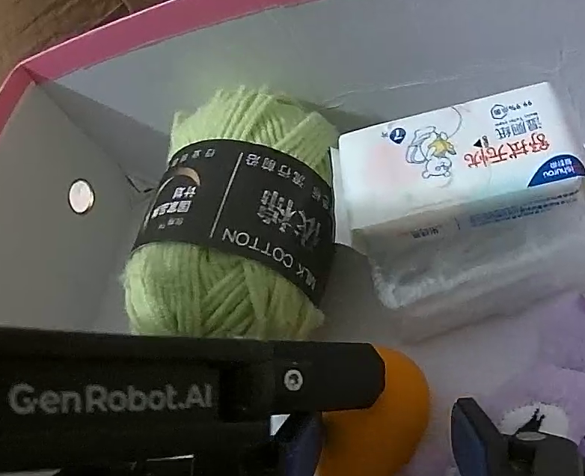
Q: In terms of distance to the camera, which is greater: the spot at pixel [81, 203] or the spot at pixel [429, 137]?
A: the spot at pixel [81, 203]
Q: Camera distance of the spot at pixel [393, 28]?
A: 184 mm
Q: Tell me the distance from the viewpoint to the spot at pixel [359, 301].
A: 205 mm
Q: How distant is the spot at pixel [359, 301] from the spot at pixel [317, 234]?
A: 34 mm
Q: Let me know the depth of the spot at pixel [322, 219].
A: 191 mm
